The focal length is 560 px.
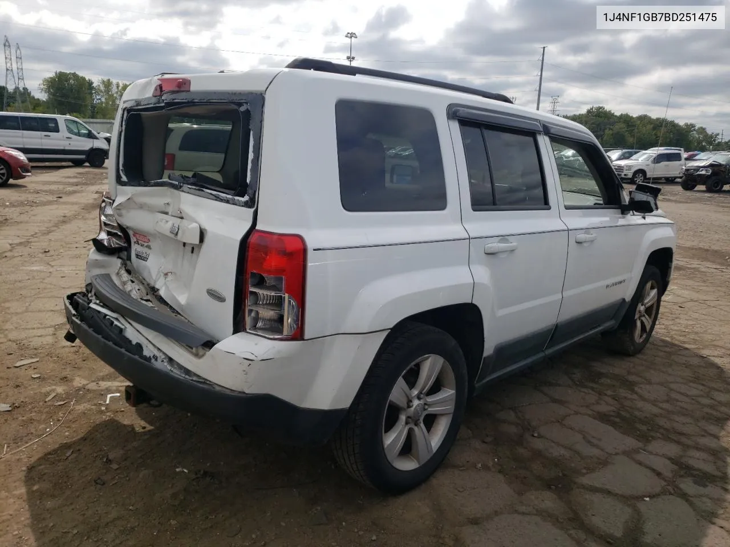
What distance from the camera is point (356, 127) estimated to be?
234 centimetres

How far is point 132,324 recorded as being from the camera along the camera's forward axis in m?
2.55

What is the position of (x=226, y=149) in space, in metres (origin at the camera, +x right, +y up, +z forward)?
(-0.64, 0.58, 2.60)

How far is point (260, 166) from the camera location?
2129 mm

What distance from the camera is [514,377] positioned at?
4.19m

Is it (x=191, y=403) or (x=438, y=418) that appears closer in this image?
(x=191, y=403)

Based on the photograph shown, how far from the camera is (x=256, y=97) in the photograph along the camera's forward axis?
2201 mm

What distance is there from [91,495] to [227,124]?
71.7 inches

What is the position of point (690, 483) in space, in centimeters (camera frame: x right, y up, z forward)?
(173, -112, 297)

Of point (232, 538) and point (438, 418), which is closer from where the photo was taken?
point (232, 538)

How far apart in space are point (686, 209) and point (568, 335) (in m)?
16.1

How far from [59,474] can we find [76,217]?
27.8 ft

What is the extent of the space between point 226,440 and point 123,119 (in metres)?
1.85

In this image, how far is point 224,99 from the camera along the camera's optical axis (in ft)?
7.68

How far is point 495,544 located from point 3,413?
277 centimetres

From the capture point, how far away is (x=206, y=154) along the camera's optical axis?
9.33 ft

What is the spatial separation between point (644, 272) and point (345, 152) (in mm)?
3353

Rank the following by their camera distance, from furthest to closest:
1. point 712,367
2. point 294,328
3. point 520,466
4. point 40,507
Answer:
point 712,367, point 520,466, point 40,507, point 294,328

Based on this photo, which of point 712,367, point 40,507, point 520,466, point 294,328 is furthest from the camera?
point 712,367

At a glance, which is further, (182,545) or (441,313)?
(441,313)

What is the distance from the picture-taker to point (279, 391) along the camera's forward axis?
2.12 m

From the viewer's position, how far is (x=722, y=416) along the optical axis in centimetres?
378

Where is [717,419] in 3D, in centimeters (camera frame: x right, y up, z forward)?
(236, -98, 373)
